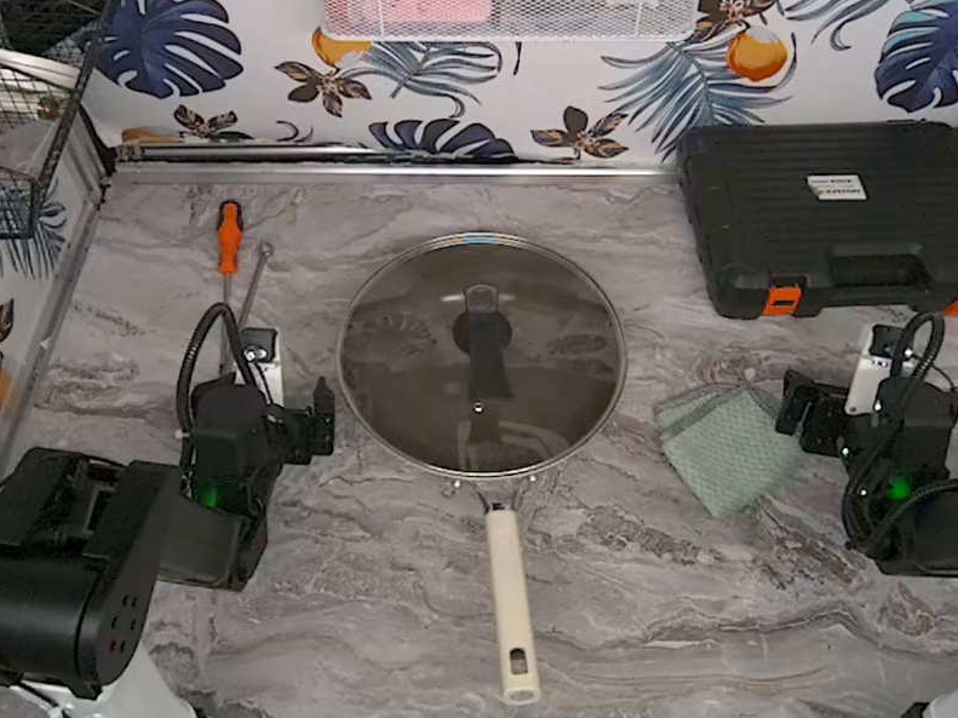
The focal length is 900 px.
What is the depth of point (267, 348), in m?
0.84
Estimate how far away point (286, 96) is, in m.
1.20
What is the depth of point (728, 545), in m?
0.91
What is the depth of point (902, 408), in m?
0.75
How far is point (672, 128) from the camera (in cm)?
122.9
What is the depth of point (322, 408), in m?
0.90
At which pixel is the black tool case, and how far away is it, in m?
(871, 208), 1.110 m
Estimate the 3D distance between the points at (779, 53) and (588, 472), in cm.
57.0
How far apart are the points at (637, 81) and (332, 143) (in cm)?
44.1
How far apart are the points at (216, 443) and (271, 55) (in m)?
0.58
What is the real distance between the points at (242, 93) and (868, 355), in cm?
82.3
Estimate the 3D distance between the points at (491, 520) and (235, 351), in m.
0.28
